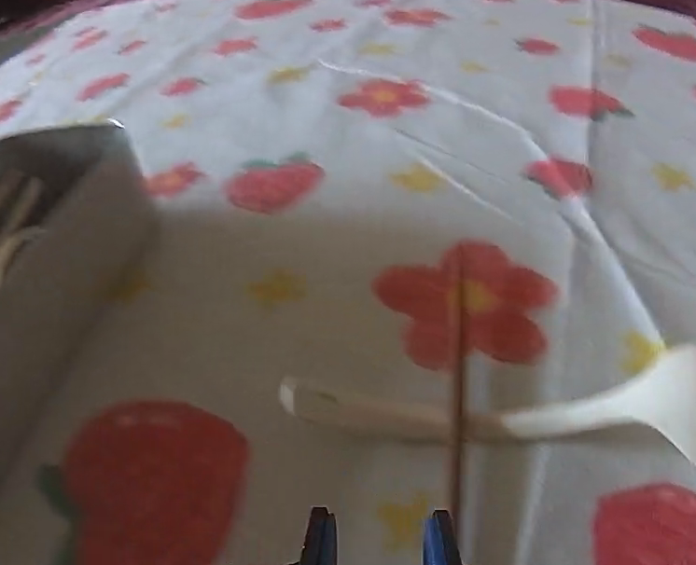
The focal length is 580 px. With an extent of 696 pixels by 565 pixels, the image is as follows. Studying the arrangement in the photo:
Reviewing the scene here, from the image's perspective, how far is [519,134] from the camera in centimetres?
30.3

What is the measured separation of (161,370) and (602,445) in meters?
0.16

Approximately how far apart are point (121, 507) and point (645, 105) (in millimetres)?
364

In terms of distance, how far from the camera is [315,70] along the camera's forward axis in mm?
396

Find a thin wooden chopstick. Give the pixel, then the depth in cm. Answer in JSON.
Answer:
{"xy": [460, 393], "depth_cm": 18.5}

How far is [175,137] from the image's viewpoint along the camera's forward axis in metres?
0.35

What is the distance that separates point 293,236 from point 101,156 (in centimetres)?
11.0

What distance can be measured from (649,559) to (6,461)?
22.5cm

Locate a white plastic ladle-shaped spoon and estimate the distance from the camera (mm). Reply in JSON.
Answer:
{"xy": [645, 412], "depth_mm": 154}

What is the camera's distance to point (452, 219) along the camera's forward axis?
0.830ft

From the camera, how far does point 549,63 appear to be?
0.38 meters

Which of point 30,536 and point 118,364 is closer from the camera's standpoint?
point 30,536

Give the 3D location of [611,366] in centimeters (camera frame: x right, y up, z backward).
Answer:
(9.3, -2.7, -18.6)

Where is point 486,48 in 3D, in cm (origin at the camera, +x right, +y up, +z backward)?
(10.0, 18.1, -40.2)

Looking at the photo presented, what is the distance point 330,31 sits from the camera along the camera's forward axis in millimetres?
459

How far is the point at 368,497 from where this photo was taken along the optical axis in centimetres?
16.3

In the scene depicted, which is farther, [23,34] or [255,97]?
[23,34]

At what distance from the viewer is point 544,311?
0.683ft

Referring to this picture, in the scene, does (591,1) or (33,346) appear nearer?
(33,346)
